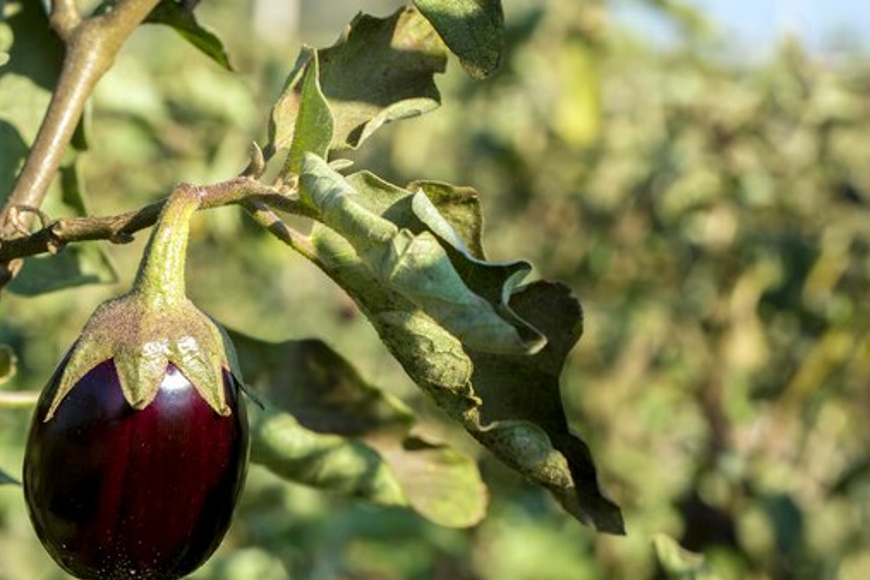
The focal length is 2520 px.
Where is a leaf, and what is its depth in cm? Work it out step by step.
Location: (460, 321)
Edge pixels: (313, 157), (622, 531)
Size in the image = sqrt((622 - 313)^2 + (531 - 157)^2) = 485 px
Real size: about 16.8 cm
Distance = focal length * real size / size in the image = 2520 * 16.8 / 485 = 87.3 cm
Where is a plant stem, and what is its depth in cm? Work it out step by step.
Location: (169, 249)
Edge pixels: (153, 302), (187, 184)
Size in the image = sqrt((187 - 153)^2 + (302 - 184)^2) = 123 px
Real size: about 4.4 cm
Distance = focal length * real size / size in the image = 2520 * 4.4 / 123 = 90.1 cm
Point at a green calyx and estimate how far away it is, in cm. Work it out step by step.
Location: (155, 325)
Edge pixels: (132, 407), (196, 187)
Size in the image = sqrt((196 - 132)^2 + (407 - 187)^2) = 229 px
Real size: about 8.3 cm
Distance = focal length * real size / size in the image = 2520 * 8.3 / 229 = 91.3 cm
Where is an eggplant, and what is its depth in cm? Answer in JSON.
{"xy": [141, 428], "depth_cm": 90.7}
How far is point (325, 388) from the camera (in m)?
1.125
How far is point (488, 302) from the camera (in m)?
0.852
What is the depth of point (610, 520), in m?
0.942
